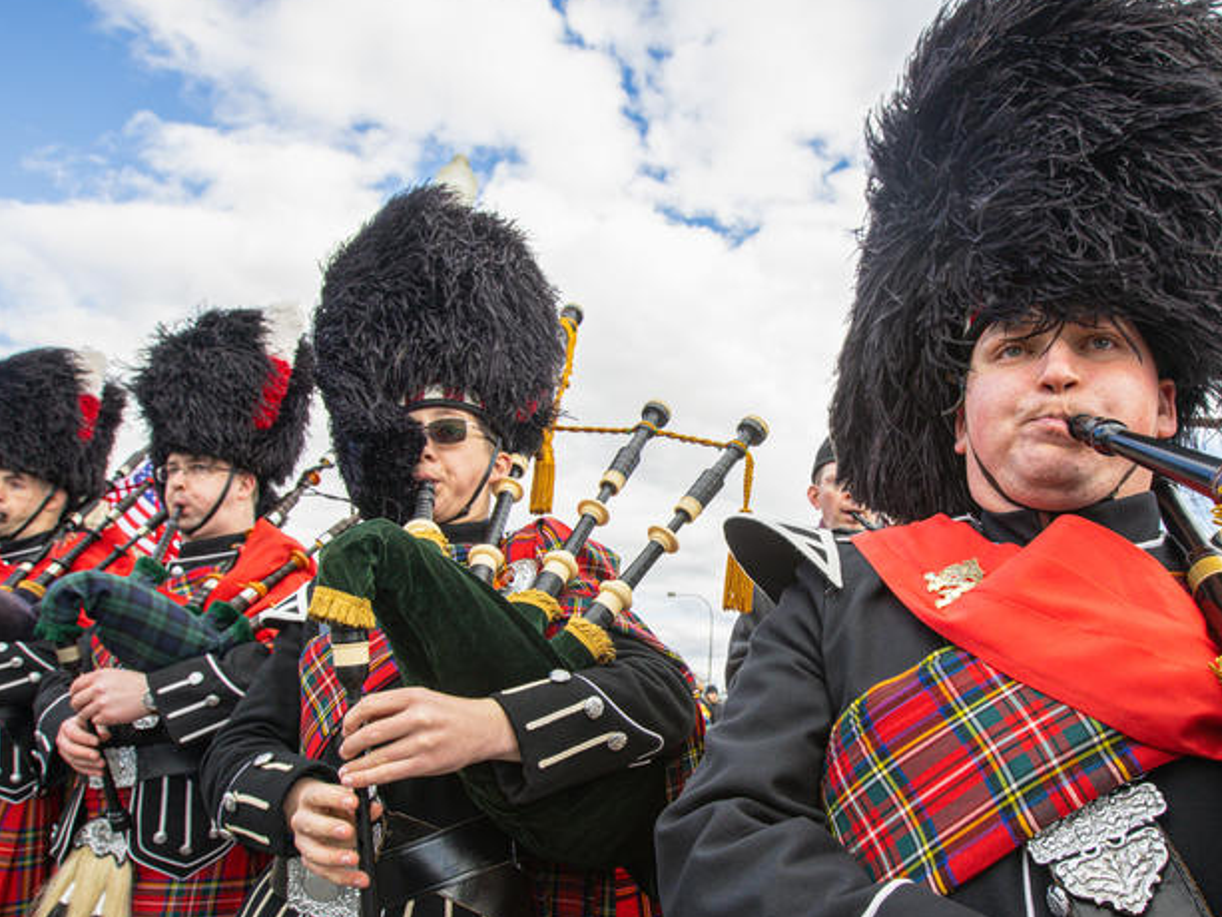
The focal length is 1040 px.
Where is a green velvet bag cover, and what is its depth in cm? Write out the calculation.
Pixel: (487, 664)
Edges: (359, 525), (634, 860)
Size in the image = √((634 - 359)² + (860 - 525)²) = 433 px
Physical size ≈ 47.6 cm
Distance from the camera = focal length × physical size / size in the image = 1040 × 47.6 / 433 = 114.3 cm
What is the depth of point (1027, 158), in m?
1.11
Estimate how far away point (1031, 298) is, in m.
1.06
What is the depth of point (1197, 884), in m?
0.77
